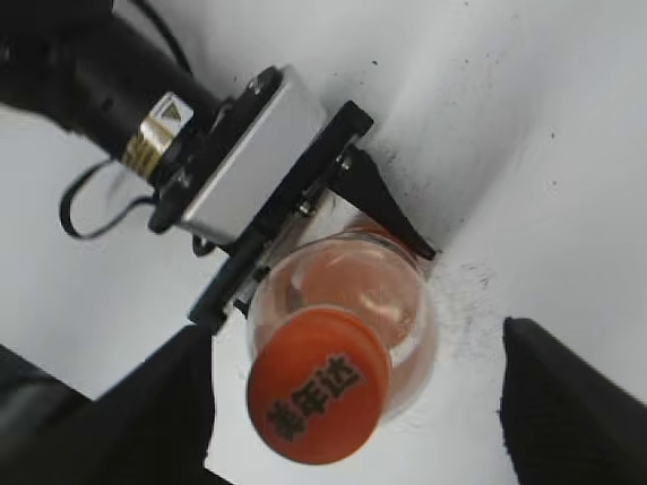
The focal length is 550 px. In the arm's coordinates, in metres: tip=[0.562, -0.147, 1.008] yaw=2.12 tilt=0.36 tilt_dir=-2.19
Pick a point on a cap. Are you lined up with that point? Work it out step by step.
Cap: pixel (317, 387)
Where the gripper would land: (359, 367)
Gap right in the picture ~ -0.007 m
Gap up in the picture ~ 0.000 m
Picture right, in the arm's axes = (cos(yaw), sin(yaw)) = (cos(2.12), sin(2.12)) = (-0.522, 0.853)
Picture up, in the arm's axes = (-sin(yaw), cos(yaw)) = (-0.853, -0.522)
Move = gap right * picture right + gap up * picture up = -0.007 * (-0.522, 0.853) + 0.000 * (-0.853, -0.522) = (0.004, -0.006) m
New position = tip + move = (0.562, -0.147) + (0.004, -0.006) = (0.566, -0.153) m
Distance to move = sqrt(0.004**2 + (-0.006)**2) = 0.007 m
Lined up (within 0.02 m)? 0.007 < 0.02, so yes
